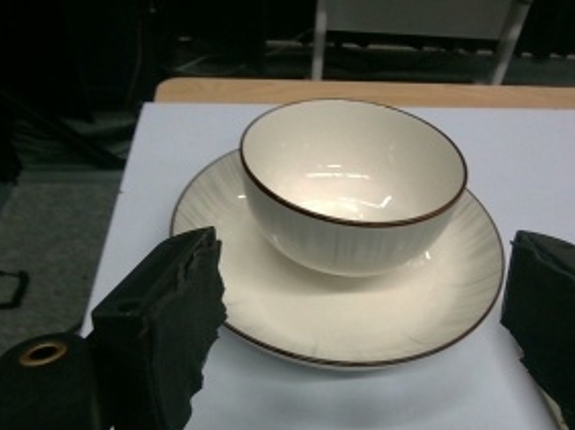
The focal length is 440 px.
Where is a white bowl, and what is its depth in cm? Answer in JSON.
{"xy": [355, 170], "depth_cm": 28.8}
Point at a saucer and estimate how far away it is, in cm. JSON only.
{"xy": [323, 320], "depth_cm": 22.6}
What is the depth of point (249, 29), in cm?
150.0
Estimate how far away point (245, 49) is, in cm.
155.2
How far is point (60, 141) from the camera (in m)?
1.189
